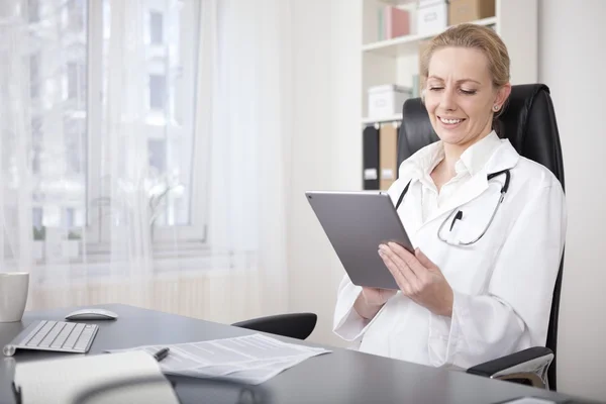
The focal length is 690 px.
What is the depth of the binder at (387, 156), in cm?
333.0
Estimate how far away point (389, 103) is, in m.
3.39
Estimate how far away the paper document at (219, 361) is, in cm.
99.0
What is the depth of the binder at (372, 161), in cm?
341.8
